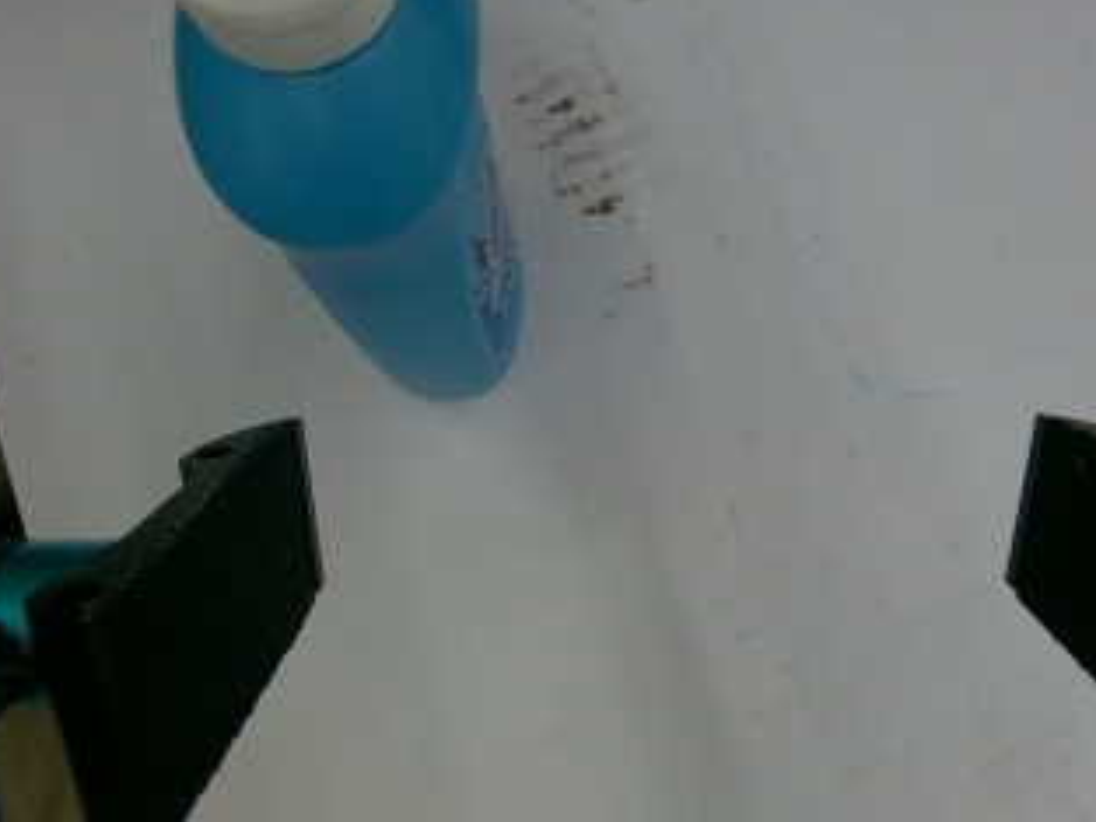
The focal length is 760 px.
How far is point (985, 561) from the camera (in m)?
0.279
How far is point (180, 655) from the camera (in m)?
0.068
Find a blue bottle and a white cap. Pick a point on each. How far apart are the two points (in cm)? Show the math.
Blue bottle: at (327, 68), depth ≈ 11.2 cm
White cap: at (285, 26), depth ≈ 10.3 cm
Offset in the image plane ≈ 0.3 cm
Depth offset = 11.2 − 10.3 = 0.9 cm
Straight-line distance = √(offset in the image plane² + depth offset²) = √(0.3² + 0.9²) = 0.9 cm
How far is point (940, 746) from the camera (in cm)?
26.7
